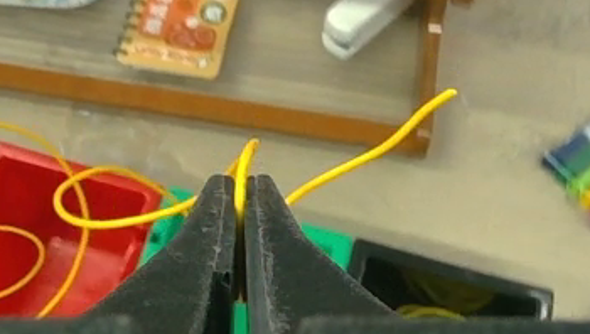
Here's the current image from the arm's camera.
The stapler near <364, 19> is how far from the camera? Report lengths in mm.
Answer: 552
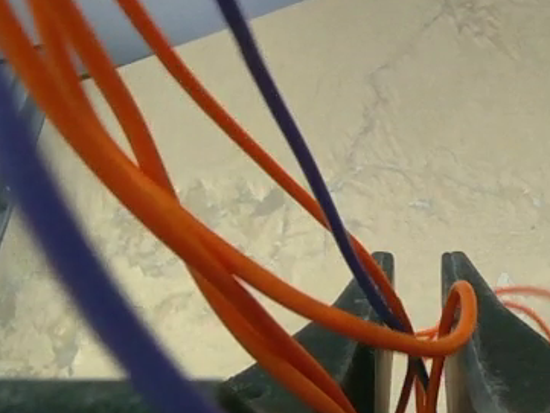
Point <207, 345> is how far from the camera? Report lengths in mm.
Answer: 299
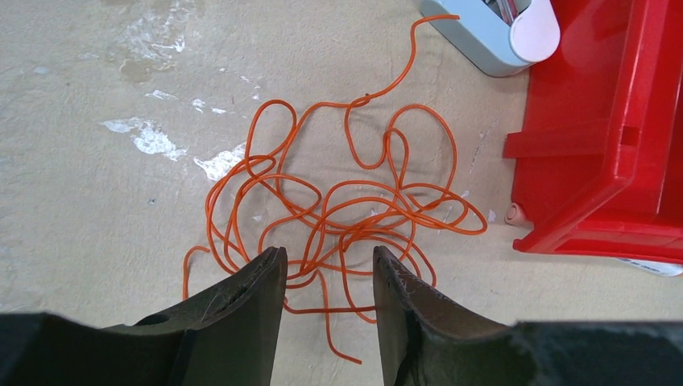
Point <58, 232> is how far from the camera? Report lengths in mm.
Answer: 176
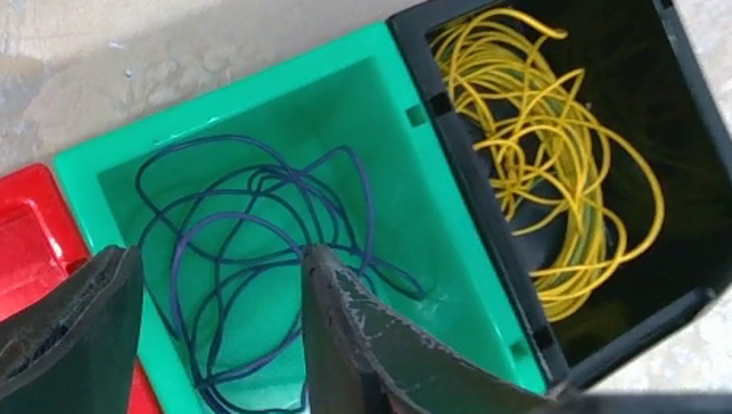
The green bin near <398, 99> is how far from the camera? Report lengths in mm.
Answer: 237
